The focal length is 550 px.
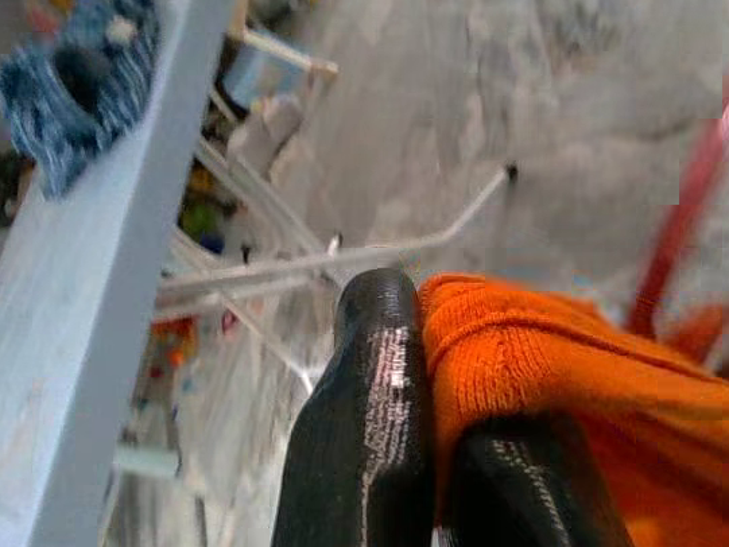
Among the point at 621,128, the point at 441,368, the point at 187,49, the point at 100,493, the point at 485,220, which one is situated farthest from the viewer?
the point at 485,220

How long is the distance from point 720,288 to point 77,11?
34.47 inches

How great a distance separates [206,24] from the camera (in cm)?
53.3

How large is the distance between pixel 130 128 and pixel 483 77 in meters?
0.910

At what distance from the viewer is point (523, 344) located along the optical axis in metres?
0.063

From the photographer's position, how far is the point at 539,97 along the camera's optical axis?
108.1cm

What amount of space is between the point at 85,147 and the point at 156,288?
20.8 cm

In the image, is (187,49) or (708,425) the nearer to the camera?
(708,425)

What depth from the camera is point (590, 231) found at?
0.904 m

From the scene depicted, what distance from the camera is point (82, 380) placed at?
0.406 meters

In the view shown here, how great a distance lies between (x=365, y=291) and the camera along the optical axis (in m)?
0.076

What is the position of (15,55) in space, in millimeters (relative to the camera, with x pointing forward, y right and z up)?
(511, -321, 201)

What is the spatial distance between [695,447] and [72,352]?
454 mm

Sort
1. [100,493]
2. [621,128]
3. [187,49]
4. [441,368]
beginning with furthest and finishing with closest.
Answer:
1. [621,128]
2. [187,49]
3. [100,493]
4. [441,368]

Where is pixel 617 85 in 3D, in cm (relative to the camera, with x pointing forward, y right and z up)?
(95.6, 45.3, 33.6)

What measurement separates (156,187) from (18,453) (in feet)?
0.812

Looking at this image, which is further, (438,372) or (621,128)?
(621,128)

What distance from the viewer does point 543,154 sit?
1028 mm

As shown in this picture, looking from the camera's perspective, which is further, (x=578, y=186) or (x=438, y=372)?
(x=578, y=186)

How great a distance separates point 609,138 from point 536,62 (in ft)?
0.931

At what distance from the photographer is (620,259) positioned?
33.54 inches

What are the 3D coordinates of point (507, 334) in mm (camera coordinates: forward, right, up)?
(65, 17, -7)

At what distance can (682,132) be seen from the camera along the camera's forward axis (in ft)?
2.763
